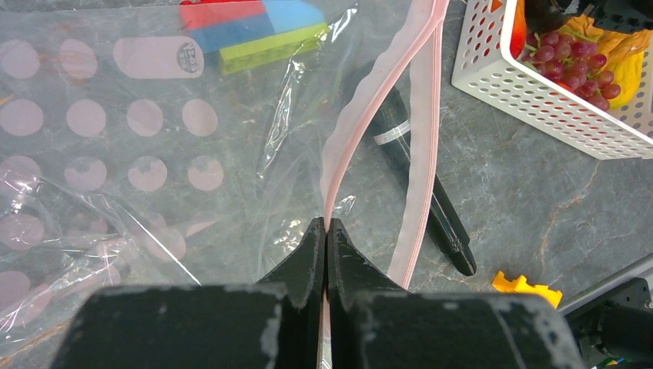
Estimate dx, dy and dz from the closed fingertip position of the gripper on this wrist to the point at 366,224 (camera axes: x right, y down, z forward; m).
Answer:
(0.035, 0.019, 0.174)

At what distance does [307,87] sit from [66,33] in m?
0.188

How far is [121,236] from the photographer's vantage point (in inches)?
9.86

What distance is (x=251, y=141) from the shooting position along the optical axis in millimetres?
289

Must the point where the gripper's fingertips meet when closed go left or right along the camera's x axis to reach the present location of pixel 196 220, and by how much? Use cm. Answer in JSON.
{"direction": "left", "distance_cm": 10.8}

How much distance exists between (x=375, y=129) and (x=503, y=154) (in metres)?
0.182

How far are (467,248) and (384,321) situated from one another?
0.330 meters

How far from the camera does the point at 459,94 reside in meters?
0.374

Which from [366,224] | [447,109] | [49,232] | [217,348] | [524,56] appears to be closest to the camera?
[217,348]

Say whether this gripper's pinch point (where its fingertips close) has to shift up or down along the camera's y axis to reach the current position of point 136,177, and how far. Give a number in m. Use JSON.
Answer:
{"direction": "up", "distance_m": 0.025}

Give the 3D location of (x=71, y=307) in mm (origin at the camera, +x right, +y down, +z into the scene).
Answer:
(-187, 88, 237)

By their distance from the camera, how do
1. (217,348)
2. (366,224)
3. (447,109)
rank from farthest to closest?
1. (447,109)
2. (366,224)
3. (217,348)

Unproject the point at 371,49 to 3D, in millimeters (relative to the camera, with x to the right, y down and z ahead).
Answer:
(40, -139, 338)

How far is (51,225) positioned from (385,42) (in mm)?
329

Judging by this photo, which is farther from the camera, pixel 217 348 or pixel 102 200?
pixel 102 200

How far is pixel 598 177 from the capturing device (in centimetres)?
45.3

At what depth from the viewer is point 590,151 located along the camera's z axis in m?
0.431

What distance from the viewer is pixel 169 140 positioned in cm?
26.6

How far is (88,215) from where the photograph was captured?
24.4 cm

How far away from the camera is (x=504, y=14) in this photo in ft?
0.958

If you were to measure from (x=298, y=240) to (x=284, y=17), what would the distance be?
19.0 cm

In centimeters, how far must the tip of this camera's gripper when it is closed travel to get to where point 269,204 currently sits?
15.2

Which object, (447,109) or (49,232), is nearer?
(49,232)

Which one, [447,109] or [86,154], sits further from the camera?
[447,109]

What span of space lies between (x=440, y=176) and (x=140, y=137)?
285 millimetres

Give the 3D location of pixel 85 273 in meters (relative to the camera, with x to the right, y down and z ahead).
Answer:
(-0.180, 0.064, 0.241)

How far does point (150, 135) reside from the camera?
0.859 ft
